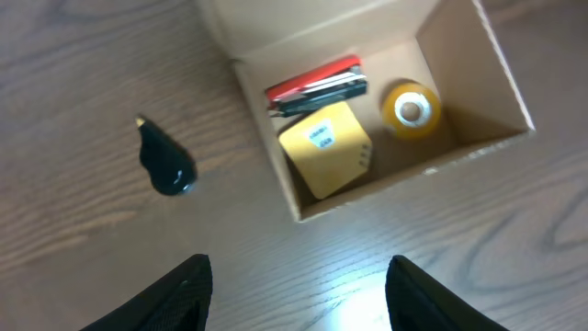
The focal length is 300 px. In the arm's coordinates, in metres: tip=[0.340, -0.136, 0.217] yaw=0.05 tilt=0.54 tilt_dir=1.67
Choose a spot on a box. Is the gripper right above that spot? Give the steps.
Box: pixel (421, 40)
Going straight down, the gripper lands at: (299, 225)
Error right in the image ≈ 0.127 m
Error up in the image ≈ 0.187 m
Image right, in the arm's axes = (cos(yaw), sin(yaw)) = (cos(0.05), sin(0.05)) = (0.999, 0.050)
Image up, in the arm's axes = (-sin(yaw), cos(yaw)) = (-0.050, 0.999)
Move = error right * image right + error up * image up = 0.127 * (0.999, 0.050) + 0.187 * (-0.050, 0.999) = (0.118, 0.193) m
New position = tip + move = (0.340, -0.136) + (0.118, 0.193) = (0.458, 0.057) m
Distance to move = sqrt(0.118^2 + 0.193^2) = 0.226 m
Lined up (within 0.02 m)? 0.226 >= 0.02, so no
